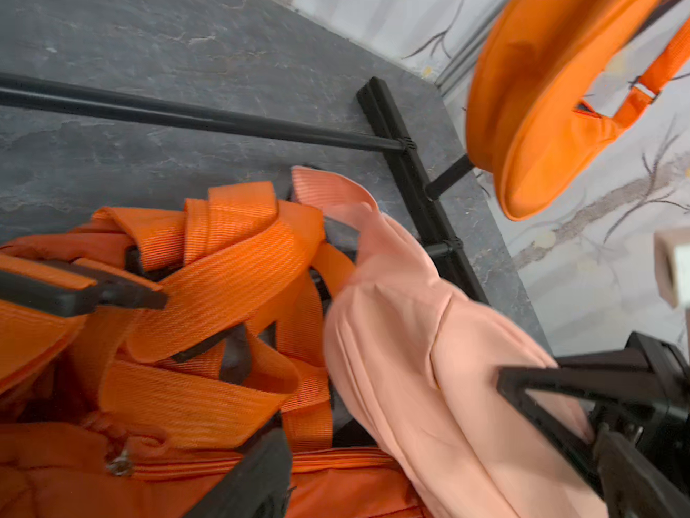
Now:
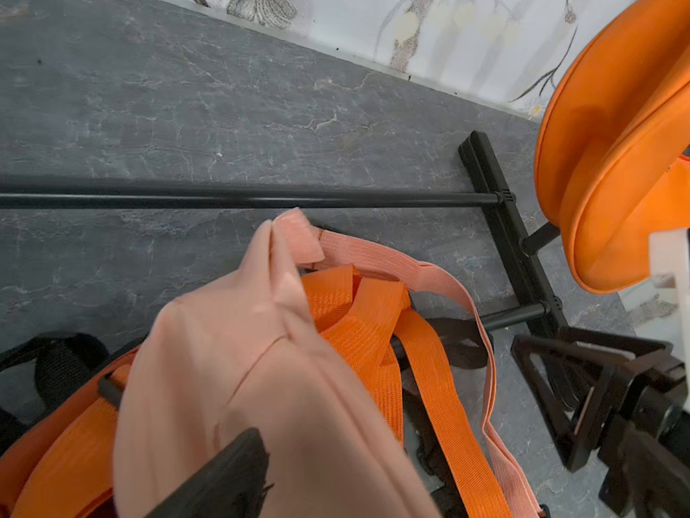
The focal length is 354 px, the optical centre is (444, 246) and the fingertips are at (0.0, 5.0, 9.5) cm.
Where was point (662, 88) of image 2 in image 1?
[584, 29]
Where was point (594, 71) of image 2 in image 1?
[529, 9]
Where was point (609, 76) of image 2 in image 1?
[541, 15]
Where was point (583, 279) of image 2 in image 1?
[508, 204]
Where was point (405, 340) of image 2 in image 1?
[324, 273]
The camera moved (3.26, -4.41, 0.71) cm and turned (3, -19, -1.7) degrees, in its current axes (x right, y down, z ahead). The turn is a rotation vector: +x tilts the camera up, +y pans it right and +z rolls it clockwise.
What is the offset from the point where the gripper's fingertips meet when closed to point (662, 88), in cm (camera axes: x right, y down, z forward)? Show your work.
In image 1: (584, 29)
Lens distortion: small, but non-square pixels can throw off triangulation
Estimated depth ≈ 18.2 cm
Right of the camera ≈ 11.2 cm
Down from the camera ≈ -7.6 cm
Offset = (right, down, depth) - fingertips = (11.2, -7.6, 18.2) - (0.0, 5.0, 9.5) = (11.2, -12.6, 8.7) cm
Would the fingertips close on that exact spot? no
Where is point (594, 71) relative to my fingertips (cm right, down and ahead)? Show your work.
In image 1: (529, 9)
Lens distortion: small, but non-square pixels can throw off triangulation
Estimated depth ≈ 20.9 cm
Right of the camera ≈ 8.8 cm
Down from the camera ≈ -9.7 cm
Offset = (right, down, depth) - fingertips = (8.8, -9.7, 20.9) - (0.0, 5.0, 9.5) = (8.8, -14.7, 11.4) cm
Would the fingertips close on that exact spot? no
